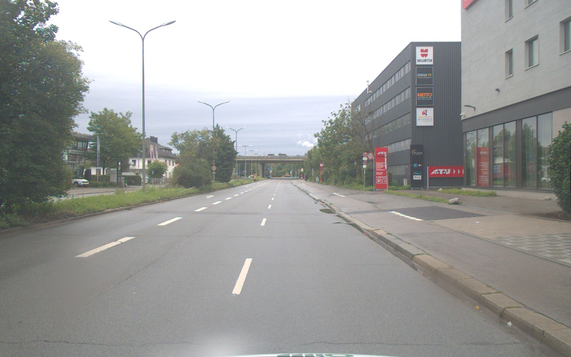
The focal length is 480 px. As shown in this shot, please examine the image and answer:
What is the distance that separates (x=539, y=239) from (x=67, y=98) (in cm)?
1369

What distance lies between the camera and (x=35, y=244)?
10.6 metres

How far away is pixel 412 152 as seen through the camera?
41.6 m

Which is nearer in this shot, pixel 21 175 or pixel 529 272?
pixel 529 272

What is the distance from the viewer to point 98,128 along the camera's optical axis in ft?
231

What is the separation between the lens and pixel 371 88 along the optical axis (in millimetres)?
60668

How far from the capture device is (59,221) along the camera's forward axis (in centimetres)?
1504

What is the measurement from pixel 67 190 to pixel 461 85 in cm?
2787

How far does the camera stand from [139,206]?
2345cm

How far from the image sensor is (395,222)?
15.3m

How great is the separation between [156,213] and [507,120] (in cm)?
2034

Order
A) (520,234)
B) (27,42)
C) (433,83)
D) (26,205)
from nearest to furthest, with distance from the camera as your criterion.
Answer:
(520,234)
(27,42)
(26,205)
(433,83)

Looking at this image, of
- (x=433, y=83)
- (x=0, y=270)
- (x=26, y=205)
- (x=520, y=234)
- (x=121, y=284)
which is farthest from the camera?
(x=433, y=83)

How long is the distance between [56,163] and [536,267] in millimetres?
12898

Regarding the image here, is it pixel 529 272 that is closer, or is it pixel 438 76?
pixel 529 272

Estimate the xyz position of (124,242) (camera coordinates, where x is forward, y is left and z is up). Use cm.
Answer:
(1107, 381, -148)

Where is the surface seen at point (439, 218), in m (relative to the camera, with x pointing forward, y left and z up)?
(15.60, -4.84, -1.33)

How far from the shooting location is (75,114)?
1555cm

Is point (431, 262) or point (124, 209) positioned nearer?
point (431, 262)

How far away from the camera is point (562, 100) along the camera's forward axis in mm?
22290

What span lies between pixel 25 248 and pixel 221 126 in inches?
2308

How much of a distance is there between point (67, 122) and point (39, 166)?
177cm

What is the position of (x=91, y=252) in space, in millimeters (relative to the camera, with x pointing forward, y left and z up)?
(9550, 3946, -1455)
